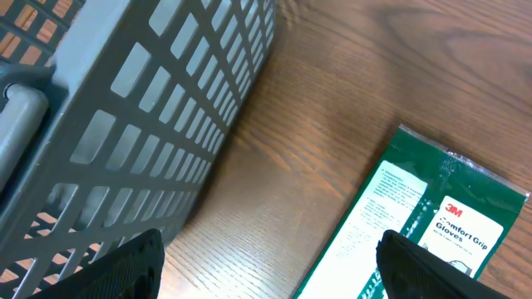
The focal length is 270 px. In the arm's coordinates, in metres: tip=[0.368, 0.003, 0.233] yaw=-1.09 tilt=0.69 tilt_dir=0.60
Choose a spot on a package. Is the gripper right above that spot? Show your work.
Package: at (431, 196)
Going straight down, the gripper lands at: (286, 222)
Error right in the image: about 0.152 m
Error up in the image: about 0.030 m
Image right, in the arm's axes = (cos(yaw), sin(yaw)) = (cos(-1.09), sin(-1.09)) = (0.462, -0.887)
Image up, in the arm's axes = (-sin(yaw), cos(yaw)) = (0.887, 0.462)
Move = error right * image right + error up * image up = 0.152 * (0.462, -0.887) + 0.030 * (0.887, 0.462) = (0.097, -0.121) m
Target = tip + move = (0.368, 0.003) + (0.097, -0.121) = (0.465, -0.118) m
Distance to move = sqrt(0.097^2 + (-0.121)^2) = 0.155 m
Lined up (within 0.02 m)? 0.155 >= 0.02, so no
